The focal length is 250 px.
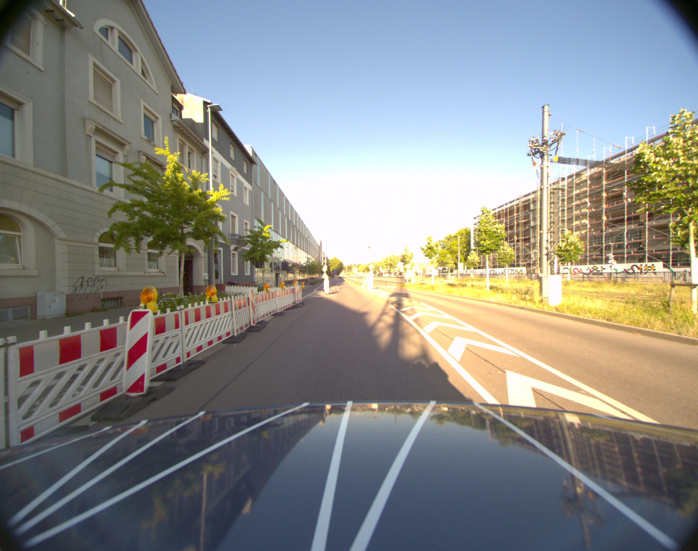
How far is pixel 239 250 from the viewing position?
24641mm

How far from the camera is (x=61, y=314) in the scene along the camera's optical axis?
894 centimetres

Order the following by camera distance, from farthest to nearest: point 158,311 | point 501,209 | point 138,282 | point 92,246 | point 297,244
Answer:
point 501,209 > point 297,244 > point 138,282 > point 92,246 > point 158,311

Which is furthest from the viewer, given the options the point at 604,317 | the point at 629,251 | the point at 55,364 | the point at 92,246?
the point at 629,251

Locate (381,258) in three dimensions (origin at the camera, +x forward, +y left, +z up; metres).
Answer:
(57.34, -7.66, 4.01)

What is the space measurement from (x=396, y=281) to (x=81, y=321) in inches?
1384

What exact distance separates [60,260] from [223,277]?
1243 centimetres

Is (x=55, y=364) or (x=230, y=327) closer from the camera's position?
(x=55, y=364)

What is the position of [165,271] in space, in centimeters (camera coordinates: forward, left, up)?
(1449, 1079, 27)

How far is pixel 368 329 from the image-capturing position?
24.8 ft

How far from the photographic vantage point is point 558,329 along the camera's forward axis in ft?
22.7

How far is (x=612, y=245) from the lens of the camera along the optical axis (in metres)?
41.1

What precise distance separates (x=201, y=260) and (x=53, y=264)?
30.7 ft

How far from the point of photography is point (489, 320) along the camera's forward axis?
8432 millimetres

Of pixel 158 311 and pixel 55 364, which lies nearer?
pixel 55 364

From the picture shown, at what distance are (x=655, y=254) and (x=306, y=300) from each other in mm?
50777

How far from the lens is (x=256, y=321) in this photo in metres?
8.02

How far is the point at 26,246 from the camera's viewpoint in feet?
27.3

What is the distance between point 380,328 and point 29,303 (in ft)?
38.5

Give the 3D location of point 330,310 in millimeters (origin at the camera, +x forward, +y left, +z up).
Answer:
(12169, 922, -1728)

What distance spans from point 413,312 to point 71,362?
398 inches

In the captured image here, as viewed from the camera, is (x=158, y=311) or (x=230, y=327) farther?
(x=158, y=311)

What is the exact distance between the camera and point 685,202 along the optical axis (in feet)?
23.3
